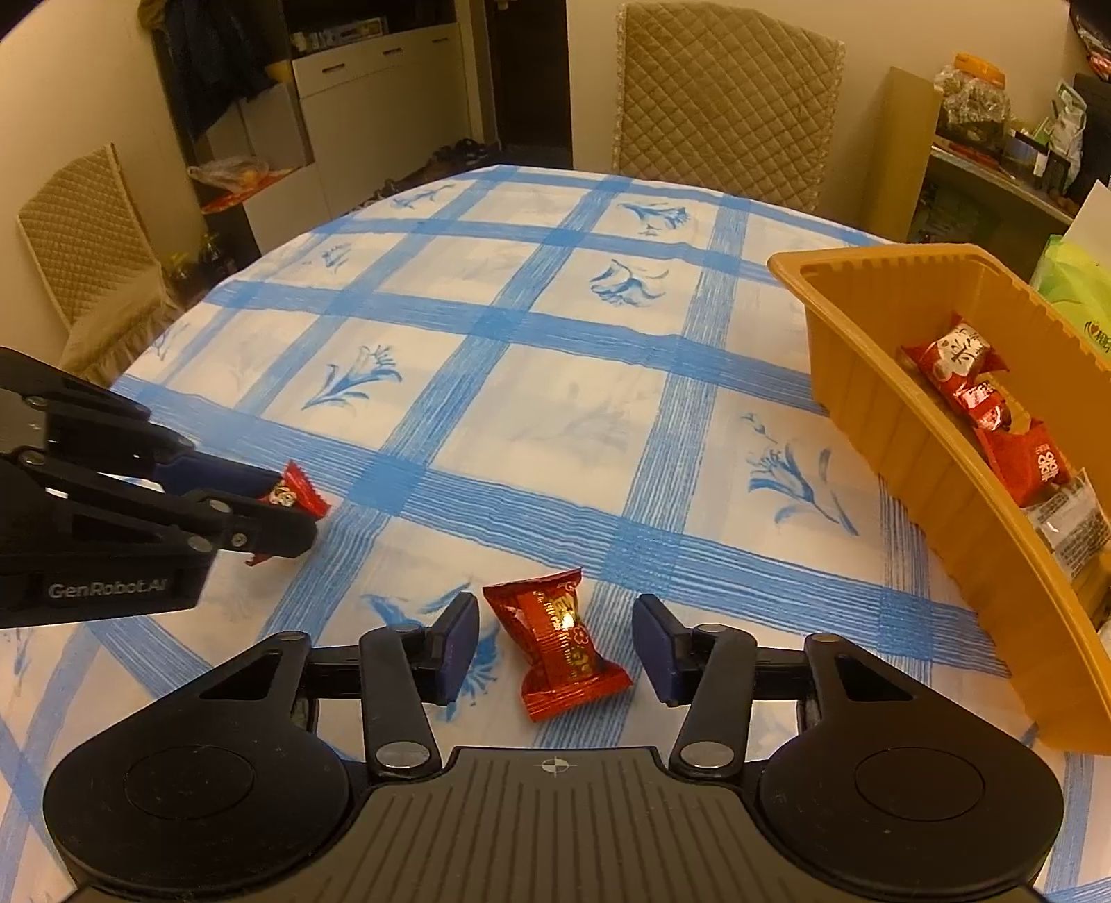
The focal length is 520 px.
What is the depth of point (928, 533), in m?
0.178
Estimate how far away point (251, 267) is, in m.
0.371
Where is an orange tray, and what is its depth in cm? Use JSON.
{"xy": [873, 302], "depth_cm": 22.2}
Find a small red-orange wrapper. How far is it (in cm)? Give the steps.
Pixel: (538, 612)
Edge pixels: (536, 579), (582, 704)
Size in the image = √((582 - 536)² + (704 - 579)²) = 133 px
True size ≈ 4.2 cm
Distance = focal length × true size / size in the image = 520 × 4.2 / 133 = 16.4 cm
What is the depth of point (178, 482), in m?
0.151
